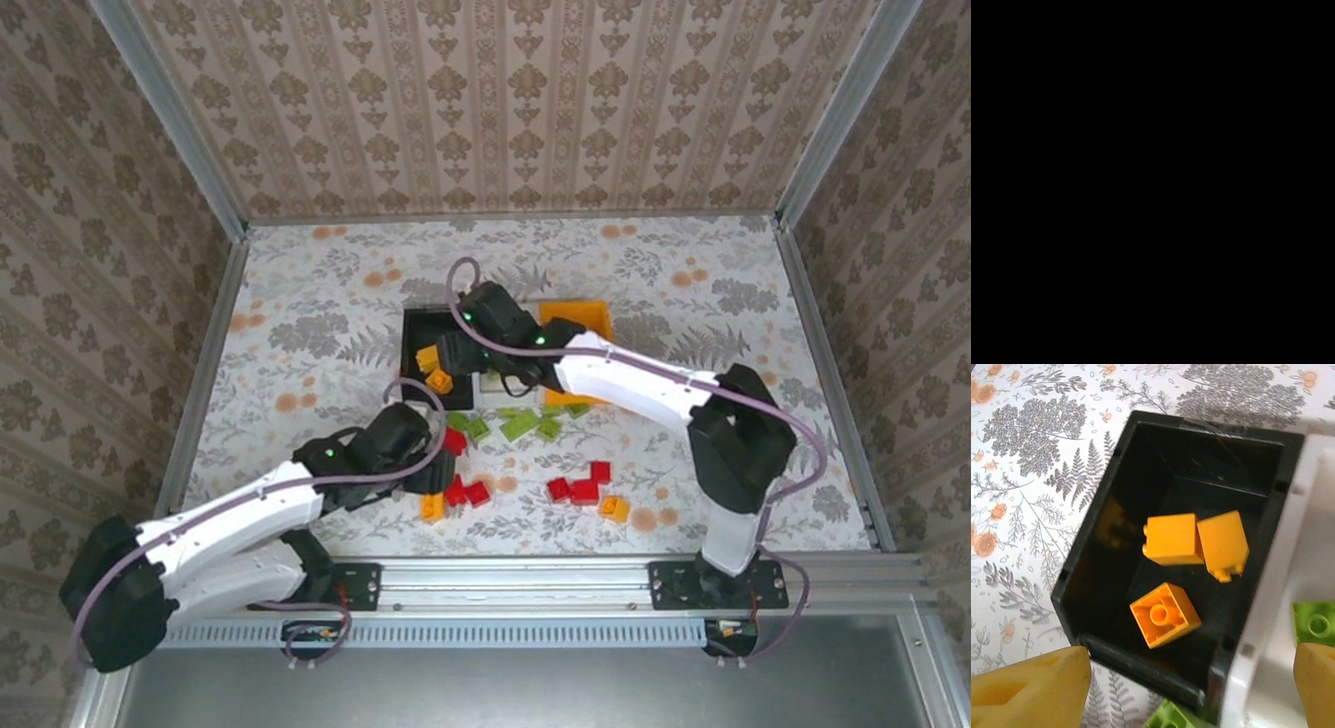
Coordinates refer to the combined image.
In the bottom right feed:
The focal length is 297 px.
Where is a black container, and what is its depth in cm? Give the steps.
Location: (1088, 592)
Opposite edges: (1125, 675), (1210, 425)
Apparent size = sqrt((1210 - 1125)**2 + (675 - 425)**2) = 264 px
Physical size ~ 17.9 cm
Depth = focal length * physical size / apparent size = 297 * 17.9 / 264 = 20.1 cm
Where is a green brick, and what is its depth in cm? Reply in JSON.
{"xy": [1319, 624], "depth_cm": 18.9}
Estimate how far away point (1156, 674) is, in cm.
19.1
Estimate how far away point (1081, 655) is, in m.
0.09
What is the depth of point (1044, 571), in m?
0.29
